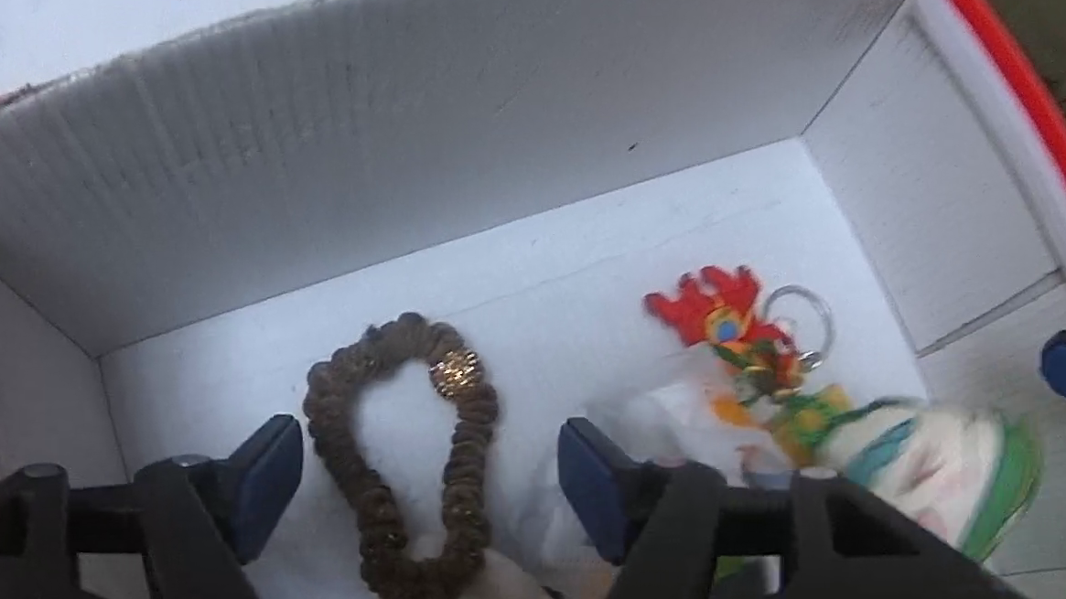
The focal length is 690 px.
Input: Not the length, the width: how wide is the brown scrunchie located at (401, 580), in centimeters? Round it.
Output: 4
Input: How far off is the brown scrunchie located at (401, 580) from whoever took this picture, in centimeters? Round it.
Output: 15
